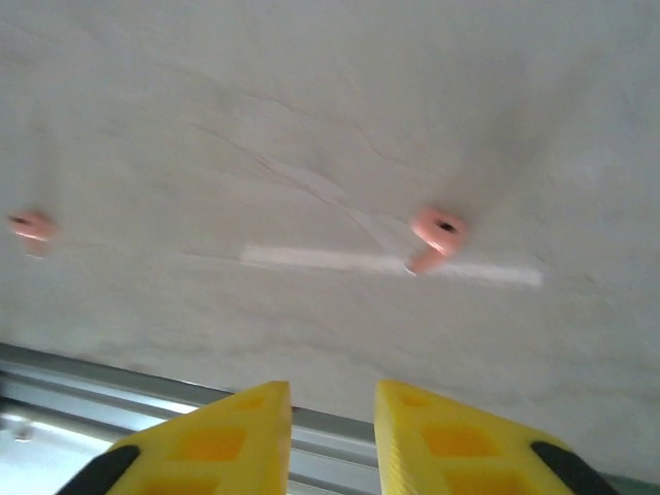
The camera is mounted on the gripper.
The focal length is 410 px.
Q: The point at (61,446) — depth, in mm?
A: Roughly 347 mm.
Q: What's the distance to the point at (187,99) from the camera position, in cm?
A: The camera is 19.2 cm from the point at (187,99).
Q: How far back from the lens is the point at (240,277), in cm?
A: Approximately 21.9 cm.
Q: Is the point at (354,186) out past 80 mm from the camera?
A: yes
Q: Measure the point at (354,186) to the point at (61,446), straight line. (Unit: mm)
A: That's roughly 354 mm.
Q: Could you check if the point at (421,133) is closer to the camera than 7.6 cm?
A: no
